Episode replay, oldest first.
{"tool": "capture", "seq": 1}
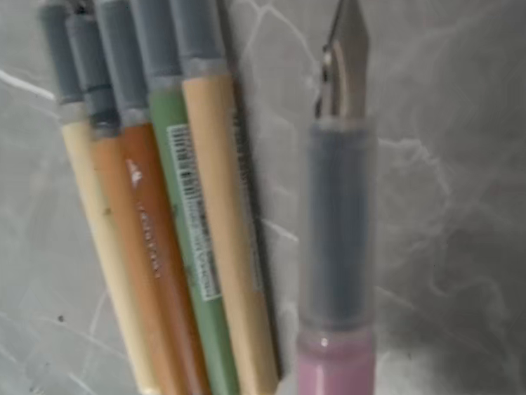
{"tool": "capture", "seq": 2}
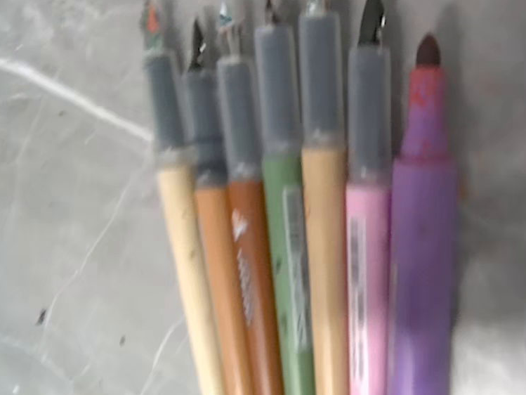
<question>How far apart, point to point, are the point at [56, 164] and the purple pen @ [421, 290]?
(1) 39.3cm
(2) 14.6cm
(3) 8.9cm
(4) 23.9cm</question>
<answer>2</answer>
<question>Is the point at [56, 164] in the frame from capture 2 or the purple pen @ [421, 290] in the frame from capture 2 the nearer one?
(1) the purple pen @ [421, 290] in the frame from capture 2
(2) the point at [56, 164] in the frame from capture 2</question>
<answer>1</answer>
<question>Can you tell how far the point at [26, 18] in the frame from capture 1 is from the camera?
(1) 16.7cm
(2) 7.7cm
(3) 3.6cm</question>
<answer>1</answer>
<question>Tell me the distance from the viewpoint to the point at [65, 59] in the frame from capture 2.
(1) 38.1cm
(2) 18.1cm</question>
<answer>2</answer>
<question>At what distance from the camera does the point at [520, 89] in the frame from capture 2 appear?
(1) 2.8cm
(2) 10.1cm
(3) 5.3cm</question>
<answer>2</answer>
